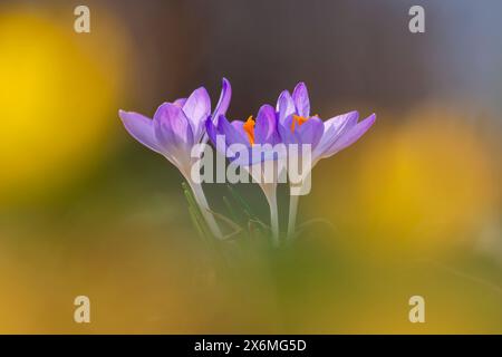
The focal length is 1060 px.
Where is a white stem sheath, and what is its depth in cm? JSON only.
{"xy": [272, 209], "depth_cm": 42.7}
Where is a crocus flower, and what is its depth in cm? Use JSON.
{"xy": [180, 134], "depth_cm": 43.1}
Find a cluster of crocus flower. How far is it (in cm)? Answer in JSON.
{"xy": [244, 133], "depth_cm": 41.3}
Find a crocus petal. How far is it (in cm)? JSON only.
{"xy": [350, 136], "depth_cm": 42.4}
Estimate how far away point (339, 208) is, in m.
0.518
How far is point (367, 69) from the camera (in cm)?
62.1
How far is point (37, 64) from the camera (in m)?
0.614
